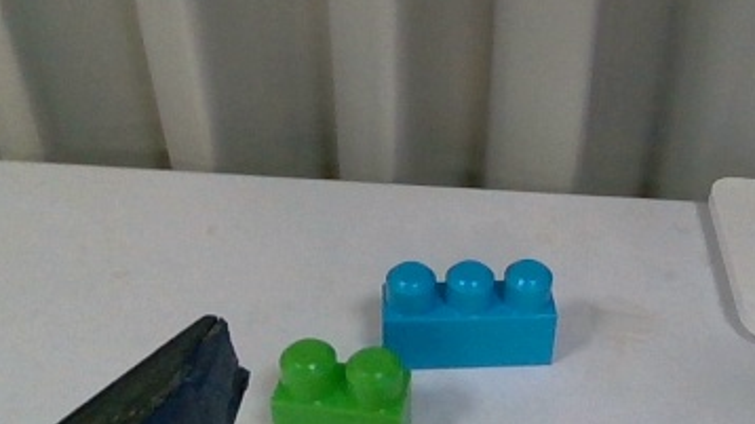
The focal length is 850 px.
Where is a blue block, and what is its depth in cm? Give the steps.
Position in the image: (462, 321)
Opposite edges: (381, 316), (554, 311)
Apparent size = √((554 - 381)² + (316 - 311)²) = 173 px
True size ≈ 9.5 cm
Depth = focal length · true size / apparent size = 850 · 9.5 / 173 = 46.7 cm
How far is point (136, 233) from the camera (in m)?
0.578
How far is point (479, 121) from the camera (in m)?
0.702
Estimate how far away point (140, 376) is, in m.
0.084
